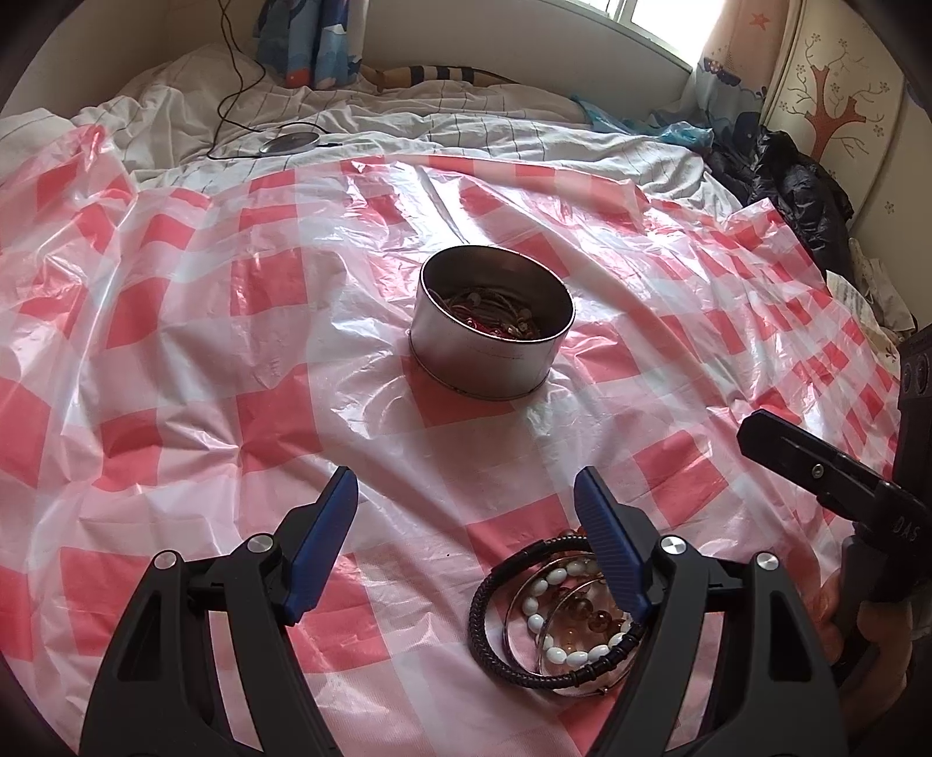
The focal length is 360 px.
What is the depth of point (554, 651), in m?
0.125
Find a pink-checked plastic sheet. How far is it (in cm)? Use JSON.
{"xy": [196, 353], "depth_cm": 18.1}
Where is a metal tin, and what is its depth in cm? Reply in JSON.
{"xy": [477, 364], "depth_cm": 19.6}
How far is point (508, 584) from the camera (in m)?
0.149
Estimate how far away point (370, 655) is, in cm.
11.0
